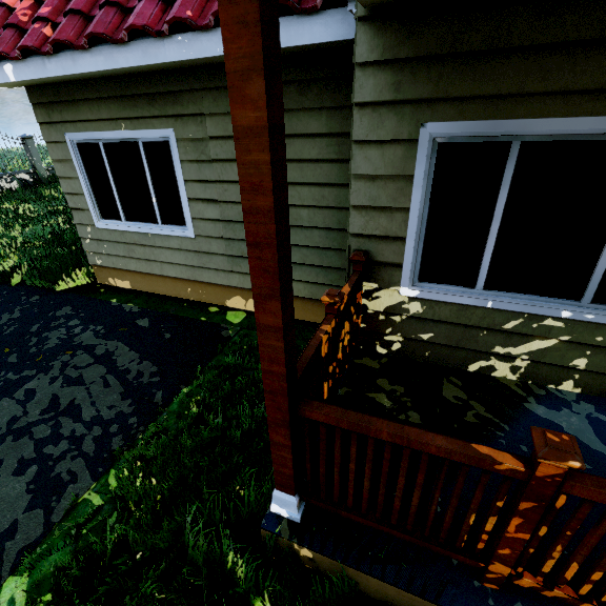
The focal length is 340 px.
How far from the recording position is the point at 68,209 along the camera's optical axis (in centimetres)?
1074

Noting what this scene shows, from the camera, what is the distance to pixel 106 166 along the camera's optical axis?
16.0ft

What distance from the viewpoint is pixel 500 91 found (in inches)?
87.8

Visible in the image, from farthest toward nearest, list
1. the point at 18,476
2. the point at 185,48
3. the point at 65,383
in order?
the point at 65,383 > the point at 185,48 > the point at 18,476

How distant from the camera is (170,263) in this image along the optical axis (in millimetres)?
5301

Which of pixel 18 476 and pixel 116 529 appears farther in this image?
pixel 18 476

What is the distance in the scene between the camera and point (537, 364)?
118 inches

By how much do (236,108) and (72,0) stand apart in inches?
192

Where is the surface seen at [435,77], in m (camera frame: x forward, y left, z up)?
(2.32, -0.89, 1.53)

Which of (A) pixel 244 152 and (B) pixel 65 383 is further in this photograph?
(B) pixel 65 383

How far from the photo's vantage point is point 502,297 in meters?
2.85

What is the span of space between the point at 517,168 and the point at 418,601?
2765 millimetres

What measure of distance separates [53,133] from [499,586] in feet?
22.8

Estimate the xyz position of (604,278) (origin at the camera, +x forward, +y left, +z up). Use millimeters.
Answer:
(2559, -2233, 181)

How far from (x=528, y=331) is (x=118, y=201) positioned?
555 centimetres

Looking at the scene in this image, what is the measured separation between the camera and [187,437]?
2883mm

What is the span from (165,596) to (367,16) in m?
3.97

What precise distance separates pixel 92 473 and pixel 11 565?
692 mm

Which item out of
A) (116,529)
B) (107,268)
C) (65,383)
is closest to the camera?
(116,529)

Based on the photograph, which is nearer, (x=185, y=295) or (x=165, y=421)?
(x=165, y=421)

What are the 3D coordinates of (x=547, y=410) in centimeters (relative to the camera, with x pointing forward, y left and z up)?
(280, -200, -89)

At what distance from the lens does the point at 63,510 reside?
255cm

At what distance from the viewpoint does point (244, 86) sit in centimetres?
103
